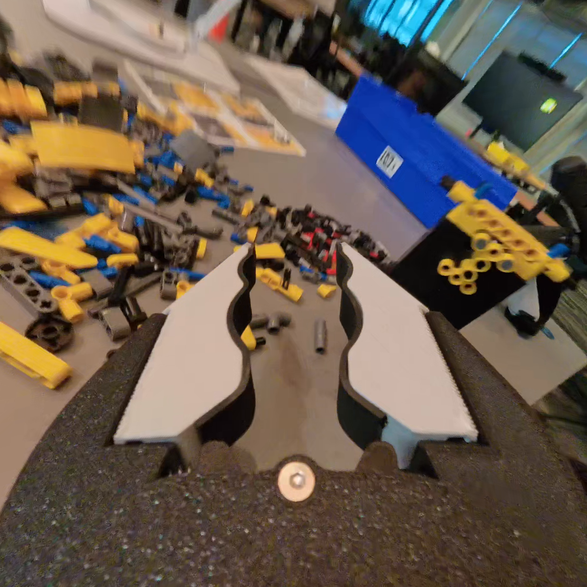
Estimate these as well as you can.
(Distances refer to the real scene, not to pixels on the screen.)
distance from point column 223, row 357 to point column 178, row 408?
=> 1.6 cm
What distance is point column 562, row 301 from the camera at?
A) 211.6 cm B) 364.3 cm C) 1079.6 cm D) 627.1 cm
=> B
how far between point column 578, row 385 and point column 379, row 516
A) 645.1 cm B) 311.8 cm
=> B
